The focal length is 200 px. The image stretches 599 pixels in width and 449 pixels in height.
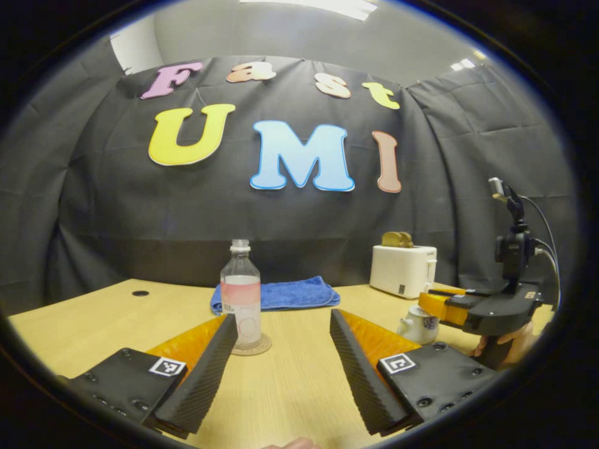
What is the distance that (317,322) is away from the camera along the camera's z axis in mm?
419

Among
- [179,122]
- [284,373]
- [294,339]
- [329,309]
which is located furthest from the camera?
[179,122]

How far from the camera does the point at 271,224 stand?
0.672 meters

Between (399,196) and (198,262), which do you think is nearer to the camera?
(198,262)

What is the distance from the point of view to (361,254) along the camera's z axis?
2.442 feet

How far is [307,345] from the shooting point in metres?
0.313

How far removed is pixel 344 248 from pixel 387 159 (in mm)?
504

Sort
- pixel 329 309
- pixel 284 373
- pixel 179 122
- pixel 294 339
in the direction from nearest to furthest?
pixel 284 373, pixel 294 339, pixel 329 309, pixel 179 122

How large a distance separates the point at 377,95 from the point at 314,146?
659mm

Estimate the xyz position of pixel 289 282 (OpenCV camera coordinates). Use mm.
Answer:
(-33, 233, 670)

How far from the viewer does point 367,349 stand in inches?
3.37

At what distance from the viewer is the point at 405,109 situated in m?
0.897

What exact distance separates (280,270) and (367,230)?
1.231 feet

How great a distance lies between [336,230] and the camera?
72.4cm

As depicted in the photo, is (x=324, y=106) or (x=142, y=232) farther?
(x=324, y=106)

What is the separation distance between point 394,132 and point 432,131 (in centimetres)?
40.5

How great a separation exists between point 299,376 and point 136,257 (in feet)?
2.424

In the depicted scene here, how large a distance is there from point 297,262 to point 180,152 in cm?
65.5

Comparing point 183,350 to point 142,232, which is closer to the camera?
point 183,350

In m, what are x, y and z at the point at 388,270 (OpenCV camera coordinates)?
(0.303, 0.175, 0.609)

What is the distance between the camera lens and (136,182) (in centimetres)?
57.6

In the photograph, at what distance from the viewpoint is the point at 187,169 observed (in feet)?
2.063

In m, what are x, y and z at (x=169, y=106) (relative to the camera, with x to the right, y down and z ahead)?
(-0.581, -0.636, 0.617)
